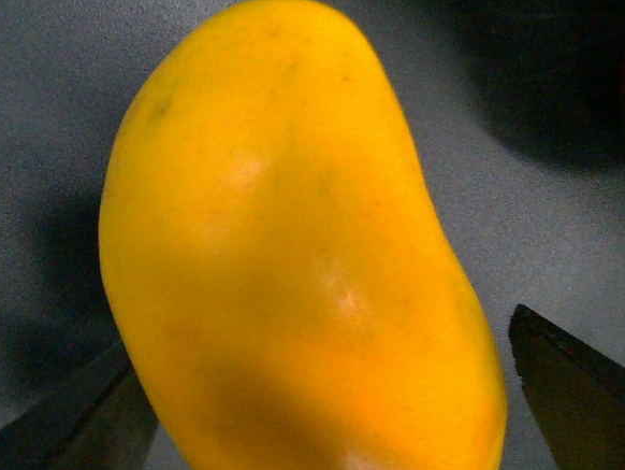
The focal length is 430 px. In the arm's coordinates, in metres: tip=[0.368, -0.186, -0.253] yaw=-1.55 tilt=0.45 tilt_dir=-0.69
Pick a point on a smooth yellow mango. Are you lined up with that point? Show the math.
Smooth yellow mango: at (289, 245)
Spot straight below the gripper: (332, 315)
Gap right in the picture ≈ -0.020 m
Gap up in the picture ≈ 0.025 m
Picture right, in the arm's axes = (cos(yaw), sin(yaw)) = (cos(-1.55), sin(-1.55)) = (0.021, -1.000)
Picture up, in the arm's axes = (-sin(yaw), cos(yaw)) = (1.000, 0.021)
Move = gap right × picture right + gap up × picture up = -0.020 × (0.021, -1.000) + 0.025 × (1.000, 0.021) = (0.025, 0.021) m
Goal = tip + move = (0.368, -0.186) + (0.025, 0.021) = (0.393, -0.165) m
Distance to move = √(0.025² + 0.021²) = 0.033 m
Lined up (within 0.02 m)? 0.033 ≥ 0.02, so no
